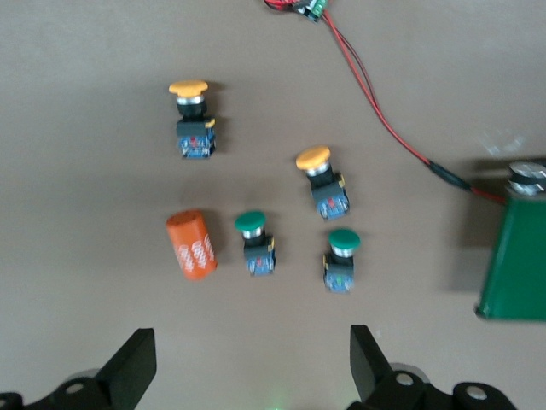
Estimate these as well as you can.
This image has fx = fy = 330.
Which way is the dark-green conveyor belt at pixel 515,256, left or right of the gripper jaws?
Right
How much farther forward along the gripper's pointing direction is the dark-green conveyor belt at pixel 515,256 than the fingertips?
17.1 cm
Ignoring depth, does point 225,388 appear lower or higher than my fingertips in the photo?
Lower
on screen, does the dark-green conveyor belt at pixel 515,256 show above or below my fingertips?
Above
